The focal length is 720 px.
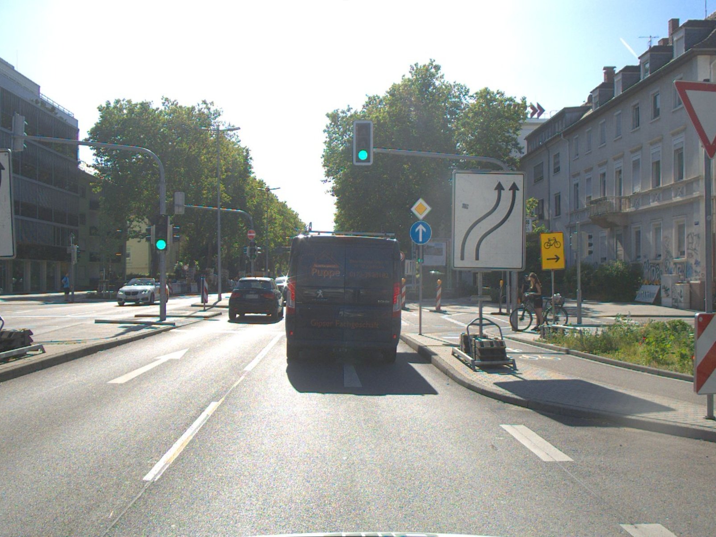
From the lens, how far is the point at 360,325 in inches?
479

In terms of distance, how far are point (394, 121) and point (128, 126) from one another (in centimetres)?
2473

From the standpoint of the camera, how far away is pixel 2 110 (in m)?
57.2

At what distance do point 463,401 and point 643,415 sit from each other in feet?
7.15

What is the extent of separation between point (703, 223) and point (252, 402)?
103 feet

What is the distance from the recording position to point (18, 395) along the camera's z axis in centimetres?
896

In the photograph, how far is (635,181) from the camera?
41.8 m

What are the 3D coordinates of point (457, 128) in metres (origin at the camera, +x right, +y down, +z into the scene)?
(9.39, -12.58, 68.25)

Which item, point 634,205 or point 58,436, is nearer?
point 58,436

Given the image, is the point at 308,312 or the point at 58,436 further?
the point at 308,312

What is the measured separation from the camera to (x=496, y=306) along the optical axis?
126 feet

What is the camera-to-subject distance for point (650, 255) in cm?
3981

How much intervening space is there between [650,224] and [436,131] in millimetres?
27765

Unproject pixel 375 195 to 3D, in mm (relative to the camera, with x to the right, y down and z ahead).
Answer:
(1550, -6156, 63720)

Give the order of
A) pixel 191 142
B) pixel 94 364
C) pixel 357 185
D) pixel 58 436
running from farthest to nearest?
pixel 191 142
pixel 357 185
pixel 94 364
pixel 58 436

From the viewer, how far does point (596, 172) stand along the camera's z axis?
4782cm

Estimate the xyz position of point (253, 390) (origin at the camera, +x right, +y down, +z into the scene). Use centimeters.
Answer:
(-134, 150, 929)

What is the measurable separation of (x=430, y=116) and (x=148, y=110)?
27.1 meters

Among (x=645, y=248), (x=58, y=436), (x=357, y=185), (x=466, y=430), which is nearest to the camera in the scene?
(x=58, y=436)

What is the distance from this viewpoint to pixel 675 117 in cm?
3684

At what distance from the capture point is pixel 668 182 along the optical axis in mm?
37640

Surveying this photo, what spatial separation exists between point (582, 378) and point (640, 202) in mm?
33847

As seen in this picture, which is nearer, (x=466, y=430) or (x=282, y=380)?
(x=466, y=430)
